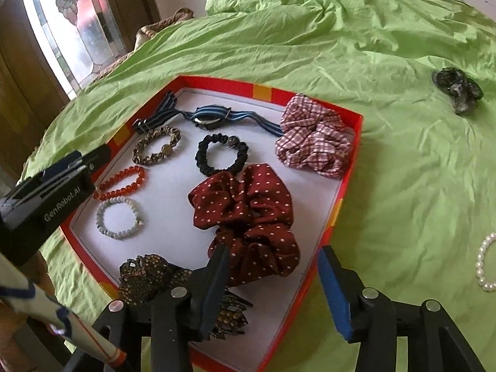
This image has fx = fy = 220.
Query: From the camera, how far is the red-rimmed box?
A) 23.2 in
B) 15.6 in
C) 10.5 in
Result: C) 10.5 in
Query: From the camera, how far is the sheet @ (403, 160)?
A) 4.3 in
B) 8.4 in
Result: B) 8.4 in
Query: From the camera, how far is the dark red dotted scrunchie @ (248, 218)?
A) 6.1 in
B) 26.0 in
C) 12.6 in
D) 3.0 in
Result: A) 6.1 in
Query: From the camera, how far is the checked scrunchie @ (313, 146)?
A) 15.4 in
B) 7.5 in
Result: B) 7.5 in
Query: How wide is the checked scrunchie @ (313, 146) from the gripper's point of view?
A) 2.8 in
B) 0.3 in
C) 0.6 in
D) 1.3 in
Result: A) 2.8 in
